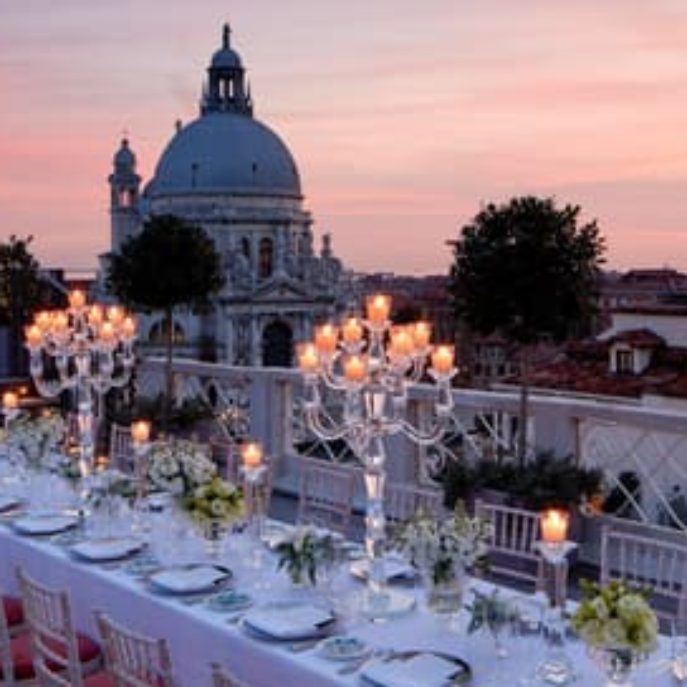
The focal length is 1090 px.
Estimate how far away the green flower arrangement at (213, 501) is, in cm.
482.0
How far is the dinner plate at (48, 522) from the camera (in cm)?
557.8
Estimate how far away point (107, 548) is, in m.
5.066
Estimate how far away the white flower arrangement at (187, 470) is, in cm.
503.9
